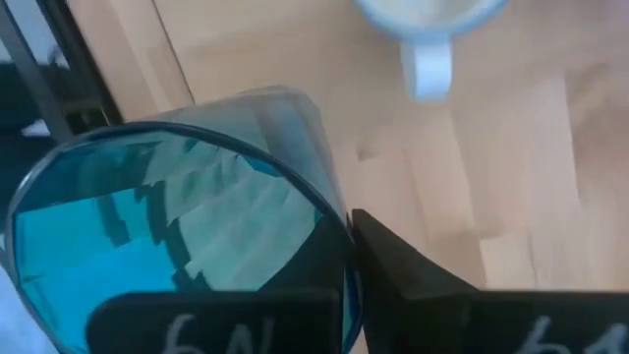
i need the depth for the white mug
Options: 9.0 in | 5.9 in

5.9 in

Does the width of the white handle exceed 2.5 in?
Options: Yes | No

No

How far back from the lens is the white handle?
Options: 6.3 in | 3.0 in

6.3 in

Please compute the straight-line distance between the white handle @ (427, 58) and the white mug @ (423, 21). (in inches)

0.7 in

